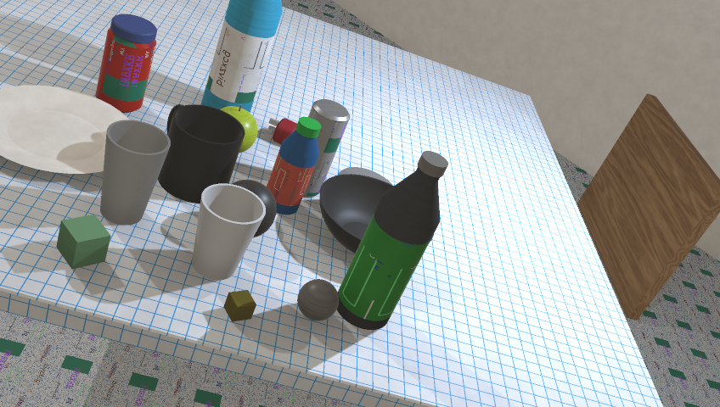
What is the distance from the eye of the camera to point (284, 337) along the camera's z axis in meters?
0.803

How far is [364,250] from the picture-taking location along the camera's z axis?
0.823 m

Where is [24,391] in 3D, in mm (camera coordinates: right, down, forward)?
(-773, 433, 1702)

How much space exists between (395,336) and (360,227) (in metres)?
0.200

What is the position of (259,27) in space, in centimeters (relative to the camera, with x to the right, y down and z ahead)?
(-14.2, -24.9, 104.6)

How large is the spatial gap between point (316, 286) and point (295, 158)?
0.641 ft

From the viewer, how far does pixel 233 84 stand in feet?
3.578

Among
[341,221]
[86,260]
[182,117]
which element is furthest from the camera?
[341,221]

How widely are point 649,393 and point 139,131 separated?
2.355ft

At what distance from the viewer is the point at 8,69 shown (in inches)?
40.79

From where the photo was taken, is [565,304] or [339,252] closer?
[339,252]

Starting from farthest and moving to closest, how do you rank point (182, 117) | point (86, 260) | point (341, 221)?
point (341, 221), point (182, 117), point (86, 260)

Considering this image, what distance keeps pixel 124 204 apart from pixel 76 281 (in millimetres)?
113

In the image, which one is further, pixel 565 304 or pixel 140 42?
pixel 565 304

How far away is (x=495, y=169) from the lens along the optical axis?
1.345 metres

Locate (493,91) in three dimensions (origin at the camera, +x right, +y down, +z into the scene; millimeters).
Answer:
(303, -253, 1676)

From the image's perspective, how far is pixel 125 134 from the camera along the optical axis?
845 millimetres

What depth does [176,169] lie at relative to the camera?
918mm

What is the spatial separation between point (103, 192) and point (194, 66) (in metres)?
0.462

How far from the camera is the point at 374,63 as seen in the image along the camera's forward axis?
155.7 cm

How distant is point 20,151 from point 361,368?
0.481 meters

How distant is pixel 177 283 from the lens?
2.662 ft

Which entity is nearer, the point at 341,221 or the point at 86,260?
the point at 86,260
